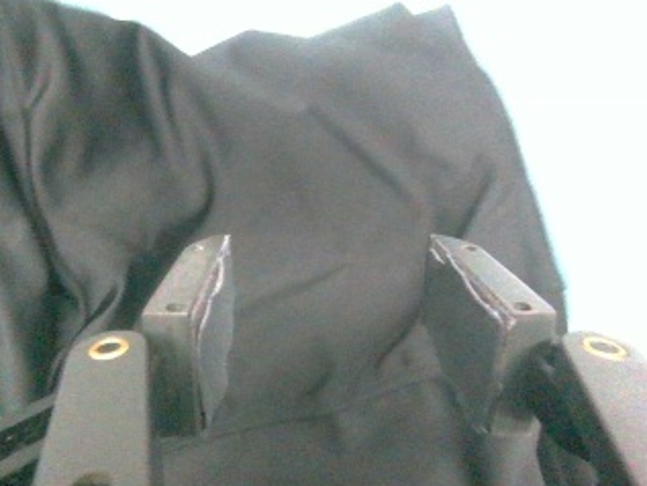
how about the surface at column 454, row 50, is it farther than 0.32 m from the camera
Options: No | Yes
No

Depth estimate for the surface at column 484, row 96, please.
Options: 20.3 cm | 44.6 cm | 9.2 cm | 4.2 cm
20.3 cm

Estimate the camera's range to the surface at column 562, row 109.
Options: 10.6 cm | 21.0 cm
21.0 cm

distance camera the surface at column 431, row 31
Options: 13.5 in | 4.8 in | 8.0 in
8.0 in

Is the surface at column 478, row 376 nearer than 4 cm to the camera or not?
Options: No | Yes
No

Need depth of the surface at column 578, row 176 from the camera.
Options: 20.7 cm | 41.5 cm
20.7 cm

